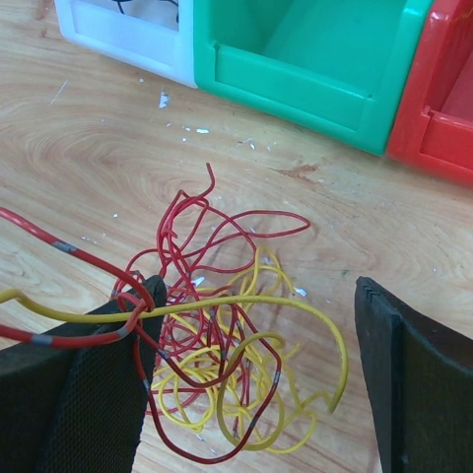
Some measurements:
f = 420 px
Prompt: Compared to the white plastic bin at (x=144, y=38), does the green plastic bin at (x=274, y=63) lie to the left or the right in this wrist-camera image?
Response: right

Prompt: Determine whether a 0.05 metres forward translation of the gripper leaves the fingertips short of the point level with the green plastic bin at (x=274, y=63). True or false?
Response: true

